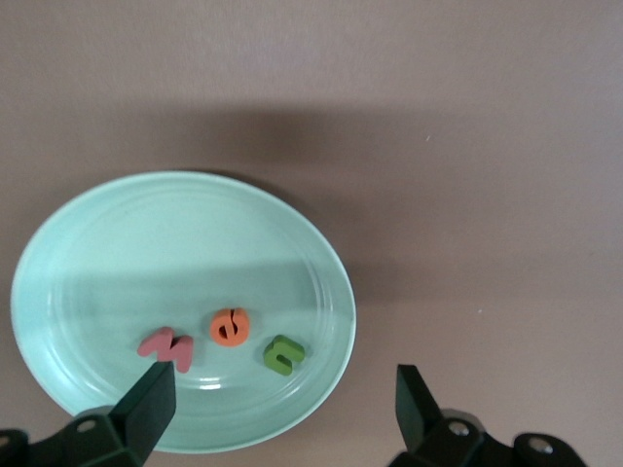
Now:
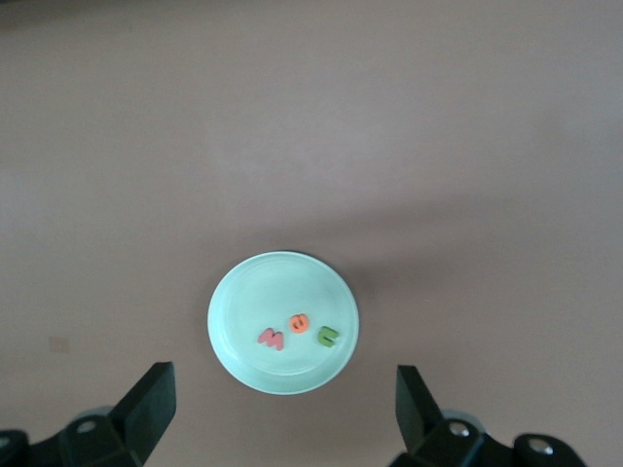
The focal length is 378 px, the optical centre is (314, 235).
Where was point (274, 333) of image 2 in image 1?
[175, 338]
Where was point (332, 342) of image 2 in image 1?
[294, 368]
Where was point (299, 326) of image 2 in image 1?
[230, 333]
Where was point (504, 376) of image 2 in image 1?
[559, 429]
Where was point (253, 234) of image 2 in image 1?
[141, 119]
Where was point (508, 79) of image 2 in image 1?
out of view
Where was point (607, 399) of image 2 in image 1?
out of view
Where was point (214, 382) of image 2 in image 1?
[43, 414]
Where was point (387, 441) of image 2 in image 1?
out of view
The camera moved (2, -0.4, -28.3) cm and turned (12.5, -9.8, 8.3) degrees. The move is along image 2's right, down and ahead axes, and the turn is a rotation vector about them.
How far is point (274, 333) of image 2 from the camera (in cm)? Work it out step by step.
Same point in image 1: (175, 338)
Lens distortion: small
Without the rotation = (175, 338) rotated by (-12.5, 9.8, -8.3) degrees = (258, 442)
Shift in y = 442 − 333 = 109 px
Pixels from centre = 442 − 235 = 207 px
Depth = (focal length × move down − pixels from centre × move ahead) / shift = (378 × (-0.4) − 207 × (-28.3)) / 109 = (-151.2 − (-5858.1)) / 109 = 5706.9 / 109 = 52.4 cm
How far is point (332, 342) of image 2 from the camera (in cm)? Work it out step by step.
Same point in image 1: (294, 368)
Lens distortion: small
Without the rotation = (294, 368) rotated by (-12.5, 9.8, -8.3) degrees = (389, 469)
Shift in y = 469 − 342 = 127 px
Pixels from centre = 469 − 235 = 234 px
Depth = (focal length × move down − pixels from centre × move ahead) / shift = (378 × (-0.4) − 234 × (-28.3)) / 127 = (-151.2 − (-6622.2)) / 127 = 6471 / 127 = 51.0 cm
